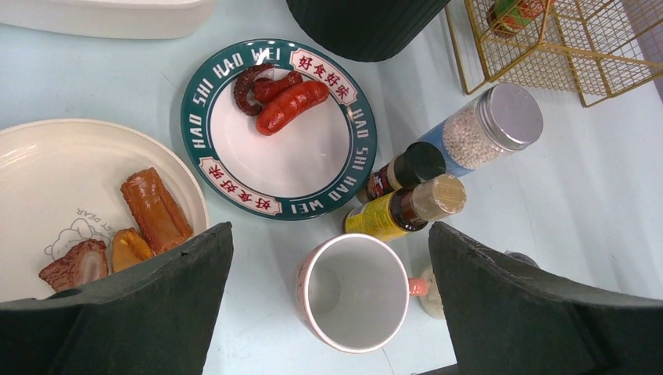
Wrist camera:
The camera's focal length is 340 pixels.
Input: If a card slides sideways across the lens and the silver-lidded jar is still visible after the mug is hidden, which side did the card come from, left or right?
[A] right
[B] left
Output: [B] left
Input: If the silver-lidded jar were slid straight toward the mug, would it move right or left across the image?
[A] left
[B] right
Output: [A] left
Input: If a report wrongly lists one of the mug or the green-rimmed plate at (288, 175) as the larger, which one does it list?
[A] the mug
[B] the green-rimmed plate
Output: [A] the mug
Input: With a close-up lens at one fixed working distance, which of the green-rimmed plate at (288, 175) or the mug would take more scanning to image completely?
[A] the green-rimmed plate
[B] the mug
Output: [A] the green-rimmed plate
